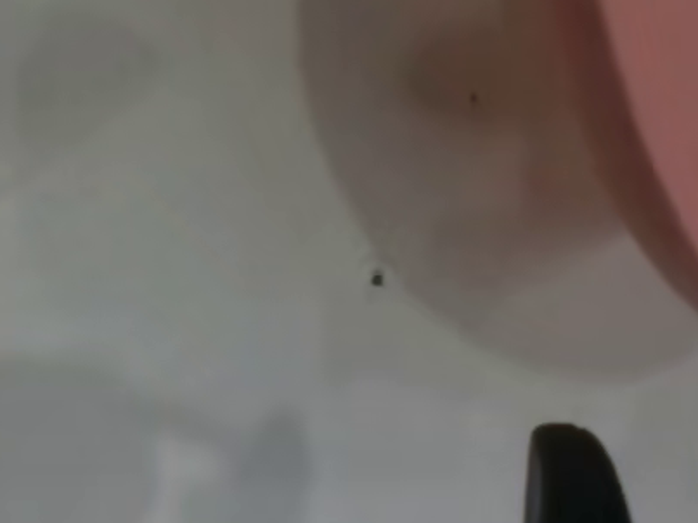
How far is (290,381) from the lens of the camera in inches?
11.71

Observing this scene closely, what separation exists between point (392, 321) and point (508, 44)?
0.100 meters

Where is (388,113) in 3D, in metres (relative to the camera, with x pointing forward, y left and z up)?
(0.322, -0.012, 0.045)

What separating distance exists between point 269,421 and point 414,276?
62 millimetres

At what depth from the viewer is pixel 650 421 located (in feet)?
1.113

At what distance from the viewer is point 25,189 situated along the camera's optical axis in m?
0.279

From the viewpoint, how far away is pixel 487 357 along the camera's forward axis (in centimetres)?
32.1

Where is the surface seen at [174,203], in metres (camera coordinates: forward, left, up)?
(0.293, 0.048, 0.016)

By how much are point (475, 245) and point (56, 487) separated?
0.140m

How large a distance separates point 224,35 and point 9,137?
6.7 cm

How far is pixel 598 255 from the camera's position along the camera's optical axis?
0.342 m

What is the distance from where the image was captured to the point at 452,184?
32.6cm

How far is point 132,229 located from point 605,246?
152 millimetres

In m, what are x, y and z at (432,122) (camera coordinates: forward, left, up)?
(0.327, -0.026, 0.043)

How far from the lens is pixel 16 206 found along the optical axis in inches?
10.92

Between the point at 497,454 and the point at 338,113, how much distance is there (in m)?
0.113

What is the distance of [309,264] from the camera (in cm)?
30.5

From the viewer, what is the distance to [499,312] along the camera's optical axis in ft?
1.068
